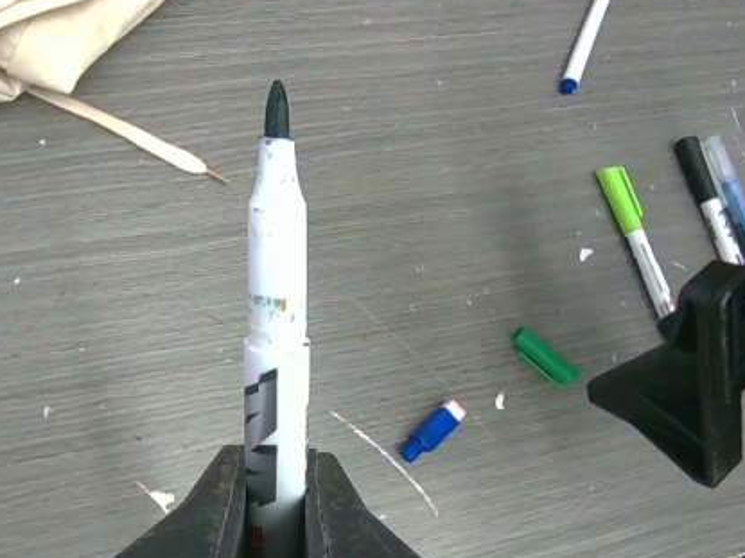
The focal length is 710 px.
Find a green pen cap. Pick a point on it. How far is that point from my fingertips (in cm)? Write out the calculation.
Where the fingertips would meet: pixel (270, 463), depth: about 14.9 cm
Green pen cap: pixel (528, 345), depth: about 38.6 cm
Forward = object depth - fingertip depth = 38.6 - 14.9 = 23.7 cm
Right of the fingertips: about 13.9 cm
Down from the fingertips: about -3.8 cm
Total distance = sqrt(forward^2 + right^2 + down^2) = sqrt(23.7^2 + 13.9^2 + (-3.8)^2) = 27.7 cm
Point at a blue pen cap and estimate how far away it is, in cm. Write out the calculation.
Location: (446, 420)
Edges: (404, 458), (460, 407)
Size in pixels = sqrt((460 - 404)^2 + (458 - 407)^2) = 76 px
Real size: about 4.0 cm
Distance from the camera = focal length * real size / size in pixels = 710 * 4.0 / 76 = 37.4 cm
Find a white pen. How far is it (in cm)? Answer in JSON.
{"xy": [277, 379], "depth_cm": 10.1}
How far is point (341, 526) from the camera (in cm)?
9.9
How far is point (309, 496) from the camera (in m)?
0.11
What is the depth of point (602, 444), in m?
0.40
